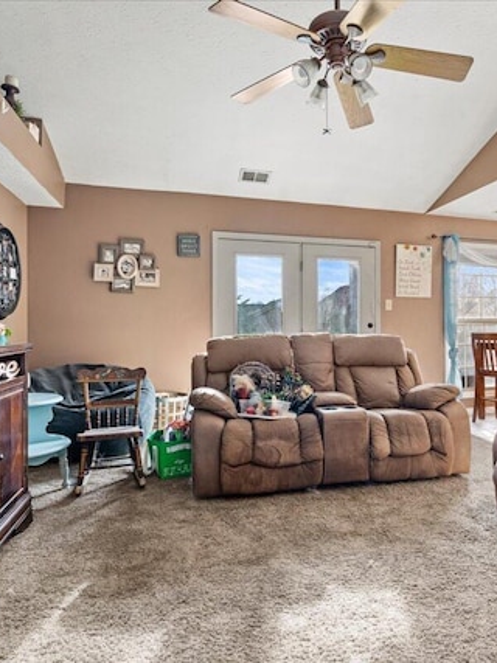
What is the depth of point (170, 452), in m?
3.461
